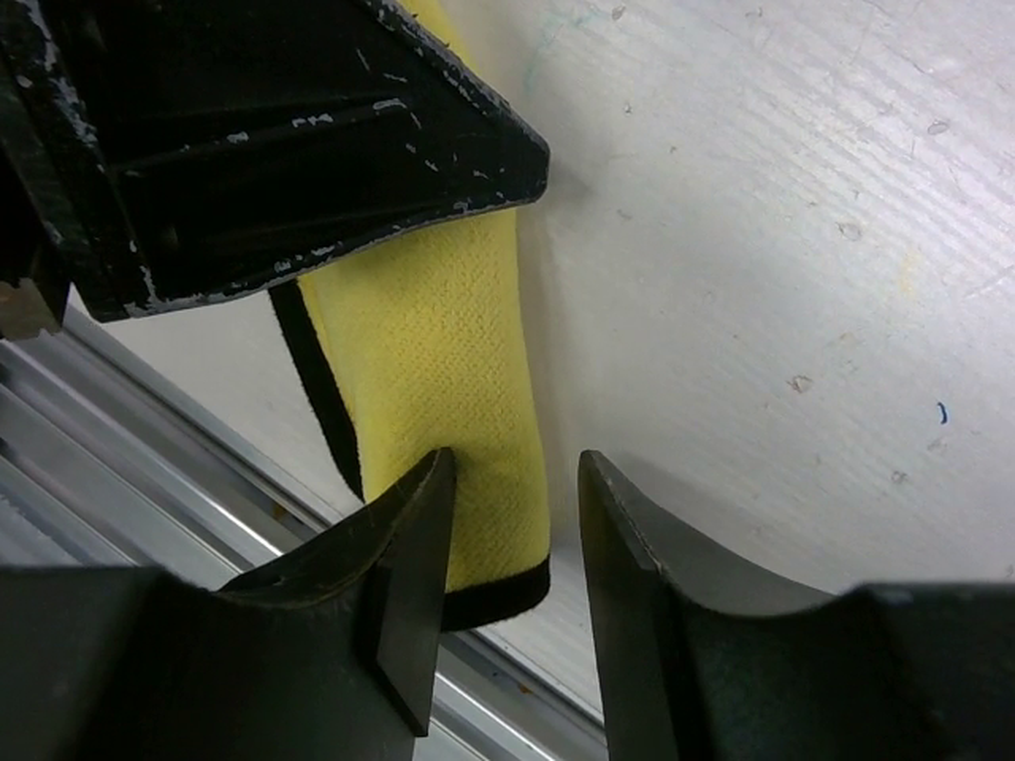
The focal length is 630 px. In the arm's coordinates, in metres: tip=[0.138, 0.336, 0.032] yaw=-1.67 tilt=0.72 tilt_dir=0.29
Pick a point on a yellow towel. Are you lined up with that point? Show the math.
Yellow towel: at (417, 313)
Going straight down, the gripper lands at: (514, 465)
Offset right in the picture ≈ -0.020 m
Offset up in the picture ≈ 0.037 m
Picture right, in the arm's axes = (cos(yaw), sin(yaw)) = (cos(-1.67), sin(-1.67)) = (-0.099, -0.995)
Picture up, in the arm's axes = (-sin(yaw), cos(yaw)) = (0.995, -0.099)
Move = offset right * picture right + offset up * picture up = -0.020 * (-0.099, -0.995) + 0.037 * (0.995, -0.099) = (0.039, 0.016) m
New position = tip + move = (0.138, 0.336) + (0.039, 0.016) = (0.177, 0.352) m
Distance to move = sqrt(0.039^2 + 0.016^2) = 0.042 m
Lined up (within 0.02 m)? 0.042 >= 0.02, so no
